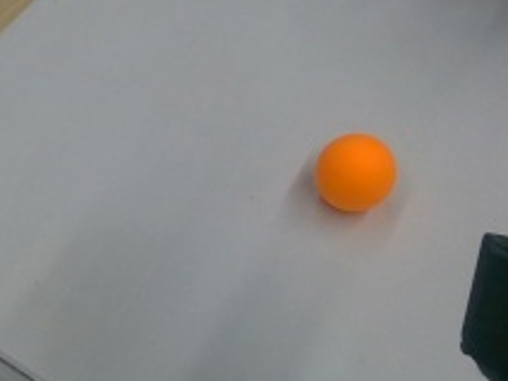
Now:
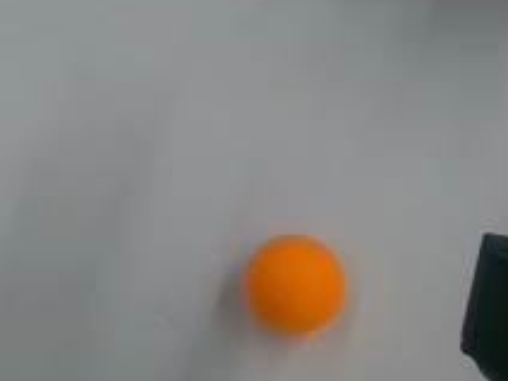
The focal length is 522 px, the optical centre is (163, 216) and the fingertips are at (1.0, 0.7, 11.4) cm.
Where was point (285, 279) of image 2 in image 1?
[346, 166]
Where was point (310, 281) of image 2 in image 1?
[367, 169]
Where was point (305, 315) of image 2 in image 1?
[361, 195]
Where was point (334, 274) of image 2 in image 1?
[388, 165]
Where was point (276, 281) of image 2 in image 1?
[340, 168]
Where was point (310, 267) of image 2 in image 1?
[368, 158]
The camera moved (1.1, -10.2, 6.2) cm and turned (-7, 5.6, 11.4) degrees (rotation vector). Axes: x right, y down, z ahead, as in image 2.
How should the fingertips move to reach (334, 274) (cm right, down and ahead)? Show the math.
Same point in image 1: (388, 165)
Lens distortion: small
With the camera's turn undone = (388, 165) rotated by (7, -5.6, -11.4) degrees = (314, 64)
Shift in y = 64 - 274 = -210 px
Pixels from centre = 64 - 216 = -152 px
Depth = (focal length * move down - pixels from centre * move ahead) / shift = (522 * (-10.2) - (-152) * 6.2) / (-210) = (-5324.4 - (-942.4)) / (-210) = -4382 / (-210) = 20.9 cm
Right of the camera = (x - centre x) * depth / focal length = (334 - 163) * 20.9 / 522 = 6.8 cm
Down from the camera = (y - centre y) * depth / focal length = (274 - 216) * 20.9 / 522 = 2.3 cm
Offset = (right, down, depth) - fingertips = (6.8, 2.3, 20.9) - (1.0, 0.7, 11.4) = (5.8, 1.6, 9.5) cm
Would closing now pinch that exact spot? no
